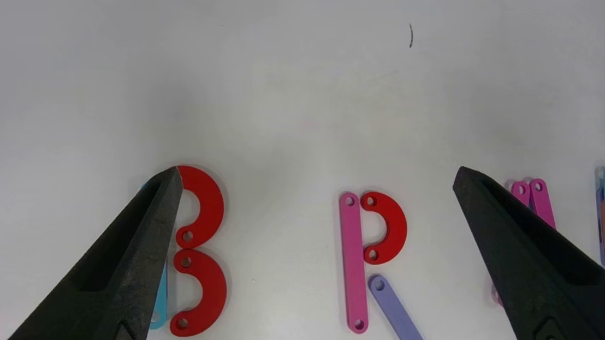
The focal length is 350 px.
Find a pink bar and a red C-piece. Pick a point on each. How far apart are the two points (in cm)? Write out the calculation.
Pink bar: pixel (349, 202), depth ≈ 33.8 cm
Red C-piece: pixel (375, 202), depth ≈ 34.3 cm
Offset in the image plane ≈ 2.7 cm
Depth offset = 34.3 - 33.8 = 0.5 cm
Distance = √(offset in the image plane² + depth offset²) = √(2.7² + 0.5²) = 2.7 cm
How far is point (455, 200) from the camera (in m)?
0.361
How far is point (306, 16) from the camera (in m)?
0.356
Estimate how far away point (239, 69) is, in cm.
33.6
